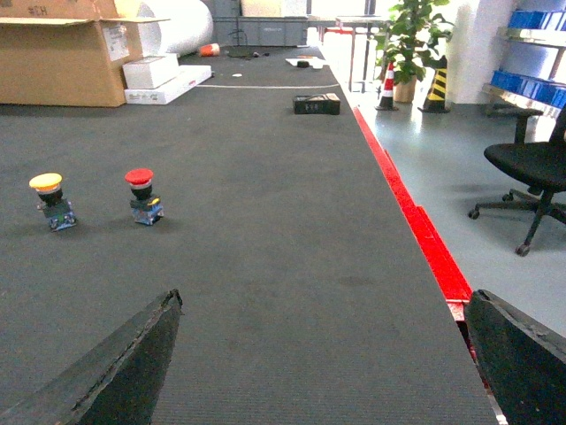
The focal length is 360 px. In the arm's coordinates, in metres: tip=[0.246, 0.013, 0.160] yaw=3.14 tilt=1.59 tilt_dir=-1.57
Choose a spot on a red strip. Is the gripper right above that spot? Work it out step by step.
Red strip: pixel (453, 283)
Spot straight below the gripper: below the picture
Gap right in the picture ≈ 0.192 m
Gap up in the picture ≈ 0.272 m
Picture right, in the arm's axes = (cos(yaw), sin(yaw)) = (cos(3.14), sin(3.14)) = (-1.000, 0.002)
Picture up, in the arm's axes = (-sin(yaw), cos(yaw)) = (-0.002, -1.000)
Move = gap right * picture right + gap up * picture up = 0.192 * (-1.000, 0.002) + 0.272 * (-0.002, -1.000) = (-0.193, -0.272) m
New position = tip + move = (0.246, 0.013) + (-0.193, -0.272) = (0.053, -0.259) m
Length of the move = sqrt((-0.193)^2 + (-0.272)^2) = 0.334 m
Lined up (within 0.02 m)? 0.334 >= 0.02, so no
